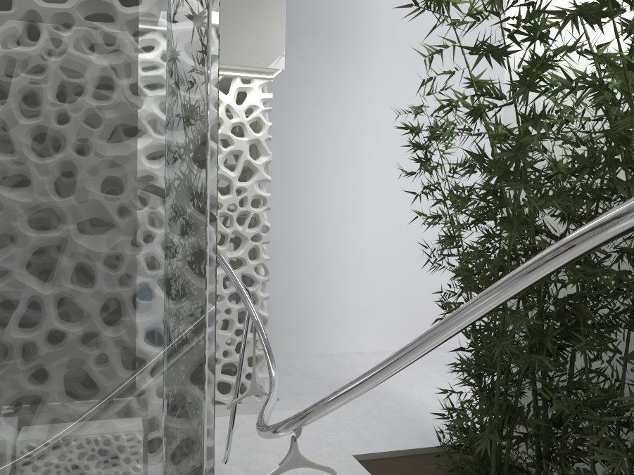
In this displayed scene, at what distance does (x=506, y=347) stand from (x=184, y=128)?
2.57 meters

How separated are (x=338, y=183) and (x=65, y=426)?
759 cm

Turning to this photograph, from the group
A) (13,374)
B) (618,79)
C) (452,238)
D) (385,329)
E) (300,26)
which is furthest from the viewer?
(385,329)

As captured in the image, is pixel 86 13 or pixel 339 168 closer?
pixel 86 13

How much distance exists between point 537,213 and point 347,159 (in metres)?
4.67

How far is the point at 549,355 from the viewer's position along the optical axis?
3.78 metres

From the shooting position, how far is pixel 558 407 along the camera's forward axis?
3121 millimetres

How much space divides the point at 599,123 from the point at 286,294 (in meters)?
4.89

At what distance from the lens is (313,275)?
8.34 metres

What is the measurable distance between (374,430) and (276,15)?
12.1 feet

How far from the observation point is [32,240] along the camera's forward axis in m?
0.89

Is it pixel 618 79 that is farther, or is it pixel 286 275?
pixel 286 275

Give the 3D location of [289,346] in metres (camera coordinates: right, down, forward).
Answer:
(-0.36, 1.44, 8.27)

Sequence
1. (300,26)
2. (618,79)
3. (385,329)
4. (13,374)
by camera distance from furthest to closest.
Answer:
(385,329) > (300,26) > (618,79) > (13,374)

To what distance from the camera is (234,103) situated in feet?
18.6

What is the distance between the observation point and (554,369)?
311 cm

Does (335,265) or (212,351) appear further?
(335,265)

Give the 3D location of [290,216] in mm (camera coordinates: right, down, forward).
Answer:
(-353, -273, 8207)

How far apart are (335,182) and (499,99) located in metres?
5.32

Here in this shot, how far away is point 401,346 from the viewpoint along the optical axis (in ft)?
28.8

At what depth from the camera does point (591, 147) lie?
2.60 metres

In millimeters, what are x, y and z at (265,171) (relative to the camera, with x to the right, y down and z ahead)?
(-487, -629, 5896)

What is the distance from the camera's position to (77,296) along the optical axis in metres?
0.91
